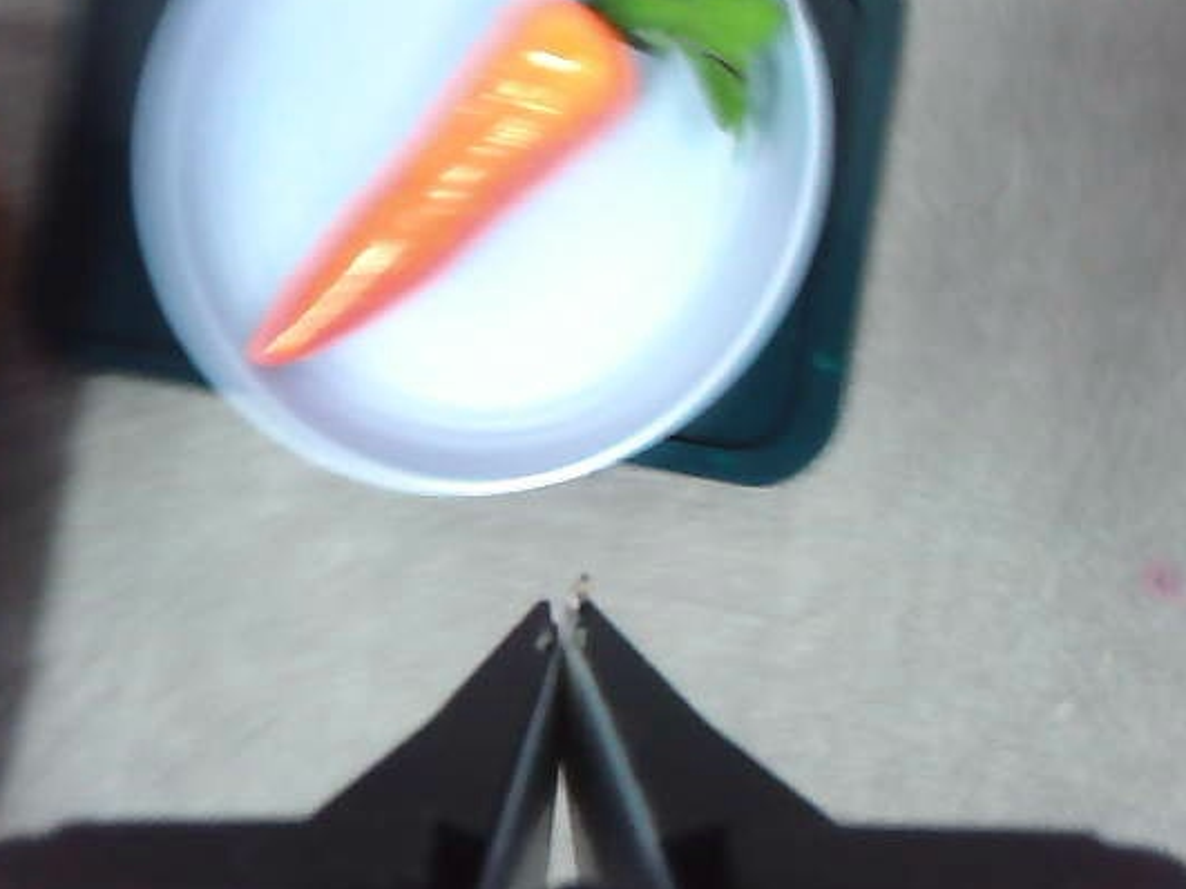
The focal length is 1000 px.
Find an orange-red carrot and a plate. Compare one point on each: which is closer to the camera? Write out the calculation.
Orange-red carrot: pixel (552, 77), depth ≈ 25.8 cm
Plate: pixel (622, 295), depth ≈ 29.0 cm
Comparison: 25.8 < 29.0
Closer to the camera: orange-red carrot
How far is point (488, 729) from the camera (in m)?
0.094
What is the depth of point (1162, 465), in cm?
26.8
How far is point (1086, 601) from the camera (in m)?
0.271
